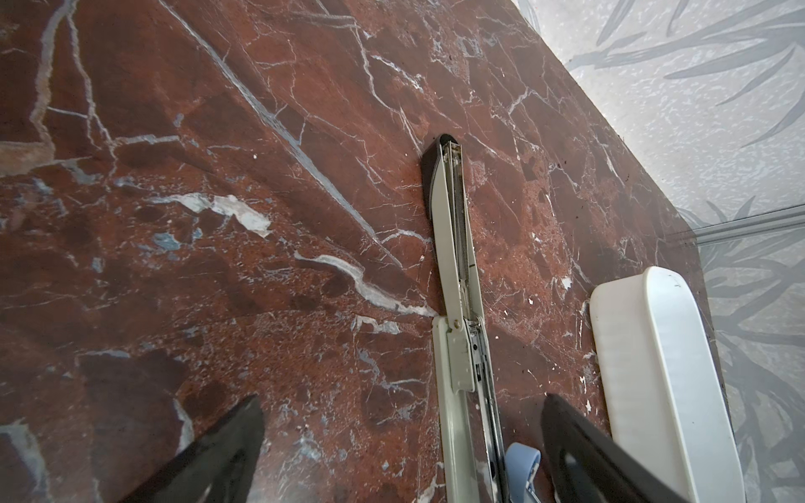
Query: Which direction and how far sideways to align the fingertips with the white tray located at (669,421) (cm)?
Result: right 24.7 centimetres
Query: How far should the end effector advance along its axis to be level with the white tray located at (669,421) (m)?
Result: 0.100 metres
